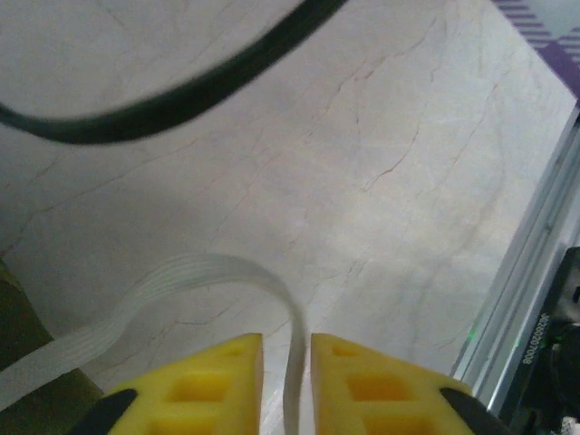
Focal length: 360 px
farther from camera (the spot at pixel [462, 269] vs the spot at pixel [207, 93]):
The spot at pixel [462, 269].
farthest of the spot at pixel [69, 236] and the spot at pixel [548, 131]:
The spot at pixel [548, 131].
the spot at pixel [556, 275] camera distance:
29 cm.
